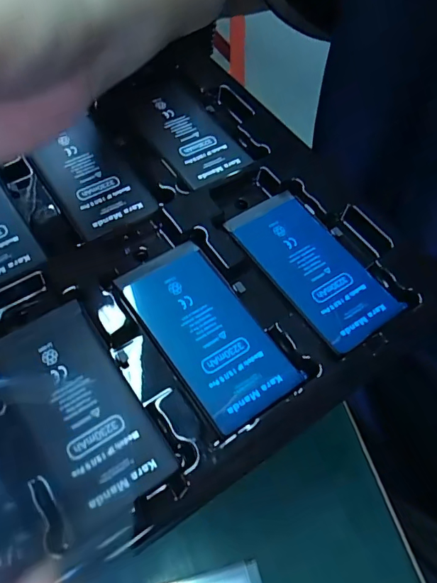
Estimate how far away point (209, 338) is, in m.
0.202
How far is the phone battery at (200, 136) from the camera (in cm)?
26.5
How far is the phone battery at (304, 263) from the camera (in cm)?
22.4
